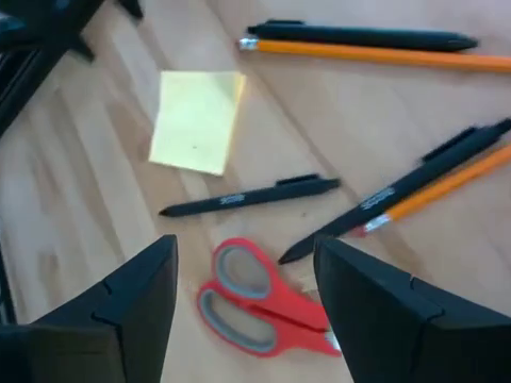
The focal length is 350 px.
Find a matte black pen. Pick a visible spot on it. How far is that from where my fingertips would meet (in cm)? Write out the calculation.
Where the fingertips would meet: at (255, 251), depth ~ 10.9 cm
Matte black pen: at (474, 139), depth ~ 17.7 cm
Ahead = object depth - fingertip depth = 17.7 - 10.9 = 6.8 cm
Right of the fingertips ~ 11.8 cm
Down from the fingertips ~ -4.5 cm
Total distance = sqrt(ahead**2 + right**2 + down**2) = sqrt(6.8**2 + 11.8**2 + (-4.5)**2) = 14.3 cm
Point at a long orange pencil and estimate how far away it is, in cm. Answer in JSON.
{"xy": [429, 196], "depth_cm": 18.8}
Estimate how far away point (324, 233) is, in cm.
21.8
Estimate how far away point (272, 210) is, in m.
0.241
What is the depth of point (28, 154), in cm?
43.5
